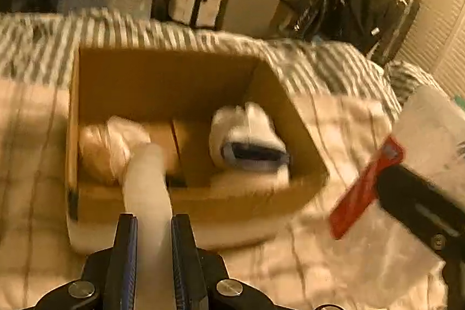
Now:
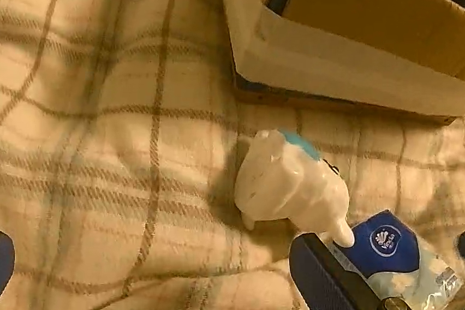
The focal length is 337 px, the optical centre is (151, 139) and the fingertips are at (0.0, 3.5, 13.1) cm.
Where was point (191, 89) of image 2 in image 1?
[47, 255]
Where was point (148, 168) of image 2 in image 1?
[22, 307]
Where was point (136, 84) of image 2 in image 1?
[15, 253]
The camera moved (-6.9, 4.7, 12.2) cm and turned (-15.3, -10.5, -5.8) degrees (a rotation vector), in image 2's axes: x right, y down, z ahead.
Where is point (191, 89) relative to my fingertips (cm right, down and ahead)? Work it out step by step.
In image 1: (47, 255)
Lens distortion: too large to triangulate
Estimated depth ≈ 19.2 cm
Right of the camera = (x − centre x) × depth ÷ focal length = (191 − 151) × 19.2 ÷ 337 = 2.3 cm
Down from the camera = (y − centre y) × depth ÷ focal length = (89 − 139) × 19.2 ÷ 337 = -2.8 cm
Offset = (right, down, depth) − fingertips = (2.3, -2.8, 19.2) − (0.0, 3.5, 13.1) = (2.3, -6.3, 6.1) cm
Would the fingertips close on that exact spot? no
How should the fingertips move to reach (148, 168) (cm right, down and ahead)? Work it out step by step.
In image 1: (22, 307)
Lens distortion: too large to triangulate
Estimated depth ≈ 16.5 cm
Right of the camera = (x − centre x) × depth ÷ focal length = (148 − 151) × 16.5 ÷ 337 = -0.1 cm
Down from the camera = (y − centre y) × depth ÷ focal length = (168 − 139) × 16.5 ÷ 337 = 1.4 cm
Offset = (right, down, depth) − fingertips = (-0.1, 1.4, 16.5) − (0.0, 3.5, 13.1) = (-0.1, -2.1, 3.4) cm
Would the fingertips close on that exact spot? no
